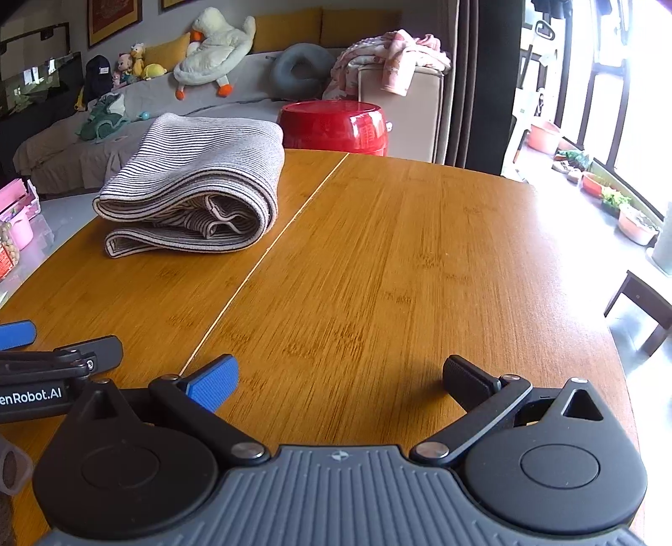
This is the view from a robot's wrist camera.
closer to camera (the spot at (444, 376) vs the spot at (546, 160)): The spot at (444, 376)
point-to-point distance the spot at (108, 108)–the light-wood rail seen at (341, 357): Not in this picture
